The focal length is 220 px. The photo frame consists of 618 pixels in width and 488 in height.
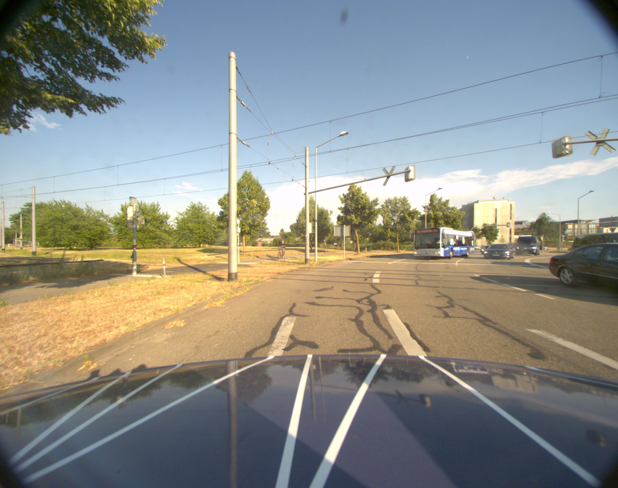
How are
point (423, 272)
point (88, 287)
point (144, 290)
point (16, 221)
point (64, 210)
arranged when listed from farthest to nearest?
point (16, 221) → point (64, 210) → point (423, 272) → point (88, 287) → point (144, 290)

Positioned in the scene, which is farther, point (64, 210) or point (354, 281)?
point (64, 210)

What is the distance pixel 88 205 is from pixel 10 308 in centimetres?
4797

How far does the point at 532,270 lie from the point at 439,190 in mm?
24535

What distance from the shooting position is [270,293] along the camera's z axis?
7.39m

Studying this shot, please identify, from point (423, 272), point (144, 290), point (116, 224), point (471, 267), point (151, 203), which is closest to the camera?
point (144, 290)

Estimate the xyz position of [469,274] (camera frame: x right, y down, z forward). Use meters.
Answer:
(8.14, 1.45, 11.12)

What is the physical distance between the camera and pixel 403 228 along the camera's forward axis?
32.6 meters

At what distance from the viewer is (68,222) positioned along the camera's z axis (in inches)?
1372

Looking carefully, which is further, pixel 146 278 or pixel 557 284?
pixel 146 278

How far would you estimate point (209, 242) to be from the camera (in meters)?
51.4

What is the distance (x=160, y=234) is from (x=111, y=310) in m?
44.3

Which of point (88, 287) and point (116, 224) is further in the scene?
point (116, 224)

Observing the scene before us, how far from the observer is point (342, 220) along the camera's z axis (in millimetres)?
28065

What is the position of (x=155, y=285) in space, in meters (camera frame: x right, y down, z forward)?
(-6.00, 1.50, 8.42)

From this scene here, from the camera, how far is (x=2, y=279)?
970cm

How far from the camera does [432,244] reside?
22640mm

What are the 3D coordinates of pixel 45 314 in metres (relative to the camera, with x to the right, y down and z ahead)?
(-6.08, 1.58, 4.99)

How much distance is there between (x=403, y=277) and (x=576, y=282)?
561 centimetres

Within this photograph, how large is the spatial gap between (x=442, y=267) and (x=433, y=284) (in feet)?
21.2

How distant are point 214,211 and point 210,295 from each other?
155ft

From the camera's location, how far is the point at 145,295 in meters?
6.72

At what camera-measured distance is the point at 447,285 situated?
8557 millimetres
